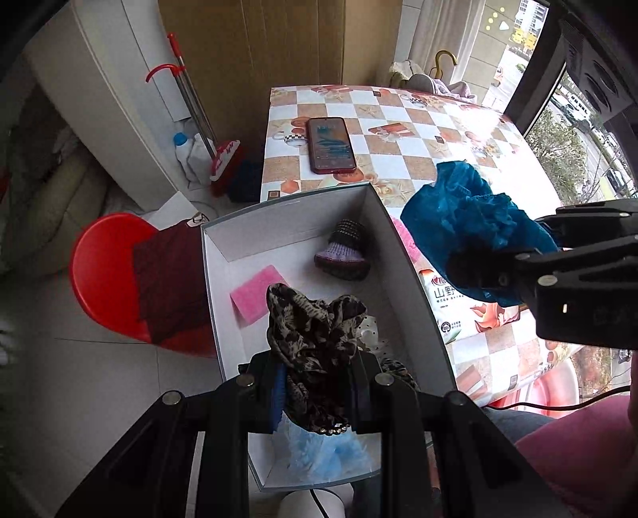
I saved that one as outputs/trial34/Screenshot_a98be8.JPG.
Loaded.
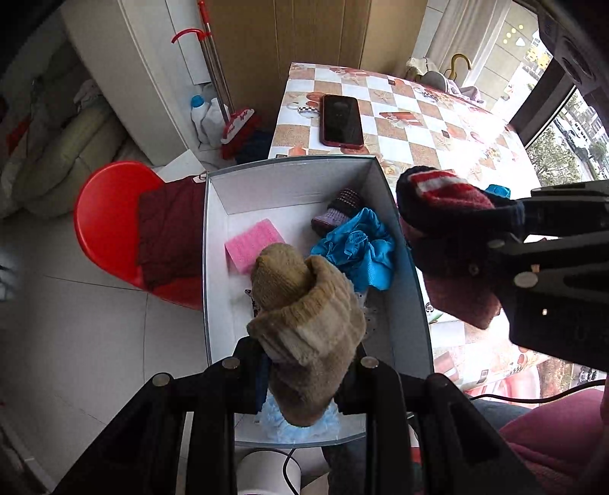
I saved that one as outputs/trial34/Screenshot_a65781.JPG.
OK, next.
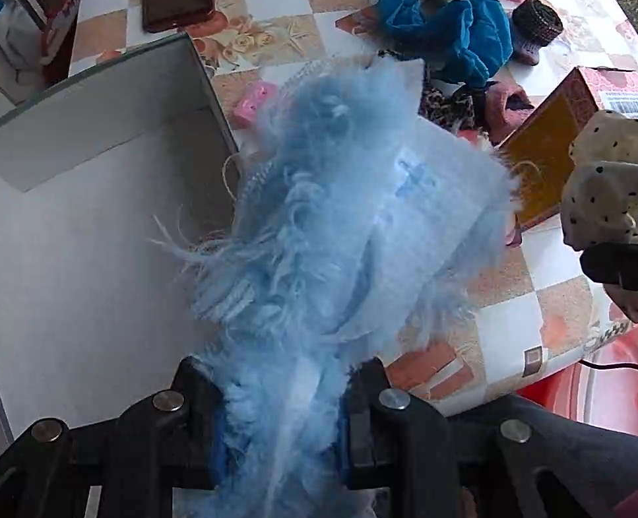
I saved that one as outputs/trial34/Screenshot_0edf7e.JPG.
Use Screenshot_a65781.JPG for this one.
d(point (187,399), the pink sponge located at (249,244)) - 9.4 inches
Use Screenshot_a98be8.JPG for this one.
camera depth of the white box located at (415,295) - 9.0 inches
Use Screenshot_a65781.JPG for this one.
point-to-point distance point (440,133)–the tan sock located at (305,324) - 21.7 inches
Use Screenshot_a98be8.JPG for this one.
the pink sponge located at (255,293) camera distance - 11.6 inches
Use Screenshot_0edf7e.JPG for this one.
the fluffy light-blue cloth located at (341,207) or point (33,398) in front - the fluffy light-blue cloth located at (341,207)
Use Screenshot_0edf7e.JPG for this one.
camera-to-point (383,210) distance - 3.2 inches
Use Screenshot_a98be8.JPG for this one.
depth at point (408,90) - 19.7 inches
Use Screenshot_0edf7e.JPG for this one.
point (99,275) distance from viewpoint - 11.4 inches
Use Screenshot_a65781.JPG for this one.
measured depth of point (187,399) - 2.5 inches
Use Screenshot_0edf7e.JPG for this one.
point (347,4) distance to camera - 14.2 inches
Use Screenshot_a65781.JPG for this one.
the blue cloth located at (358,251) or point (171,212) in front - the blue cloth located at (358,251)
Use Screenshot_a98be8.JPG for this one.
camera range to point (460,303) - 9.6 inches
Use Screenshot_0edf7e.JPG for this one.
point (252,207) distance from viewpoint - 3.3 inches
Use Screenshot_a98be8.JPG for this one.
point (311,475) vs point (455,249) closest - point (455,249)
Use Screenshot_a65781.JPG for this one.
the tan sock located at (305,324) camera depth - 2.7 inches
